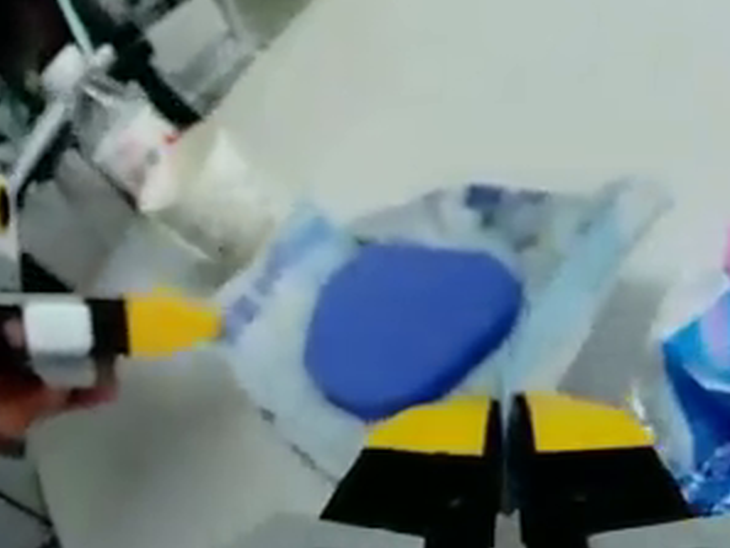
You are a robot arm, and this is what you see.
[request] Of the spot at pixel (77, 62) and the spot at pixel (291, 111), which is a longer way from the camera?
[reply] the spot at pixel (291, 111)
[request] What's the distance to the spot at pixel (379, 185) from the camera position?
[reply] 300 mm
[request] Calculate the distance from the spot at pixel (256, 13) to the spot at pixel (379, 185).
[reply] 4276 mm
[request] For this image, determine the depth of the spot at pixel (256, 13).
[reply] 3919 mm
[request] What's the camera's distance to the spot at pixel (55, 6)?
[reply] 429 mm
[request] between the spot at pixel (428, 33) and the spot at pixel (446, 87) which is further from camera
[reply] the spot at pixel (428, 33)
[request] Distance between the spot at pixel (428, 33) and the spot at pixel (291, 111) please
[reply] 143 mm
